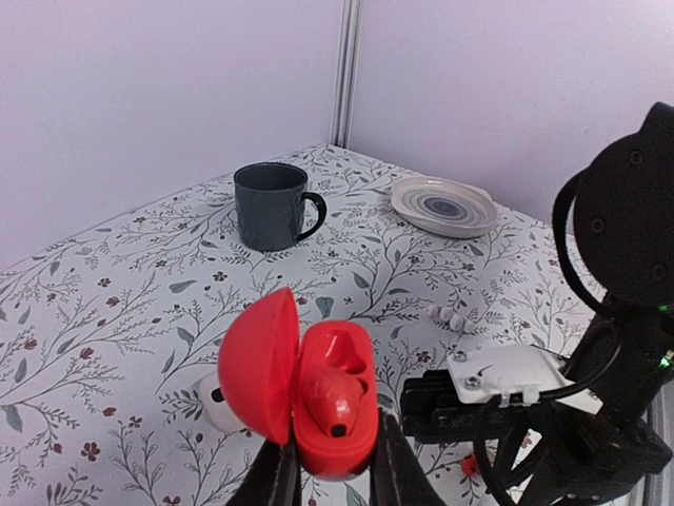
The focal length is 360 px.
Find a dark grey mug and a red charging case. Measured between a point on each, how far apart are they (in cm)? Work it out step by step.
Dark grey mug: at (258, 208), depth: about 40.3 cm
Red charging case: at (317, 385), depth: about 7.9 cm
Gap across the image: about 11.3 cm
Depth gap = 40.3 - 7.9 = 32.4 cm
Straight-line distance = sqrt(gap across the image^2 + depth gap^2) = sqrt(11.3^2 + 32.4^2) = 34.3 cm
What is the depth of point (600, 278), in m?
0.094
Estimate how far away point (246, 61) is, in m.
0.558
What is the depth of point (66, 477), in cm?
17.8
